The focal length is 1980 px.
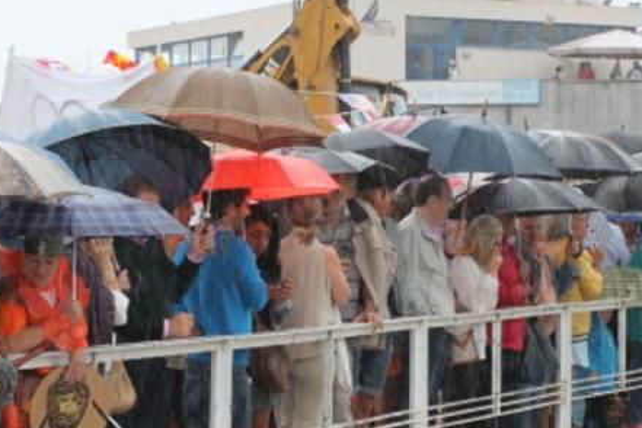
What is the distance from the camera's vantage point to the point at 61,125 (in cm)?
871

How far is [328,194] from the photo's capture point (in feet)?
31.0

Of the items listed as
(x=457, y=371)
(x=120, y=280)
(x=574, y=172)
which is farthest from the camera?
(x=574, y=172)

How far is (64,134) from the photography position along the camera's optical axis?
8597mm

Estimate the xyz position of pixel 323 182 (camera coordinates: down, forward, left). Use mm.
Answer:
(-142, 8991, -14)

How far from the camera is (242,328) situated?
341 inches

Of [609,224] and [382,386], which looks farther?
[609,224]

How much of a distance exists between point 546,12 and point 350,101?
37.3 m

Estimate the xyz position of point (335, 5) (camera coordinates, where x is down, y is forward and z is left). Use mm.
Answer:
(-2106, 20027, -149)

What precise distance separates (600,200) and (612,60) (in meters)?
34.1

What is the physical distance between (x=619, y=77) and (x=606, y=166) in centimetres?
3345

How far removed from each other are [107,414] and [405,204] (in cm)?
414

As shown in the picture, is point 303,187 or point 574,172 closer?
point 303,187

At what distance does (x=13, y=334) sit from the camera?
23.9 ft

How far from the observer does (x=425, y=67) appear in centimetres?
5442

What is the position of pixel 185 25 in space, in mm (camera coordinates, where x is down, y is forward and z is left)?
(-5569, 58994, 3987)

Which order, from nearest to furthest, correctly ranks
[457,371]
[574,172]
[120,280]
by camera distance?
[120,280]
[457,371]
[574,172]

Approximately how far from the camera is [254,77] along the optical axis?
34.4 ft

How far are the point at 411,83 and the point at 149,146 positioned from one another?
4087 cm

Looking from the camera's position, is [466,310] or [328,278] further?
[466,310]

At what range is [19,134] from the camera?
50.6 feet

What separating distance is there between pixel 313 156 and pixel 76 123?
1.36 m

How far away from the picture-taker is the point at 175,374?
8587mm
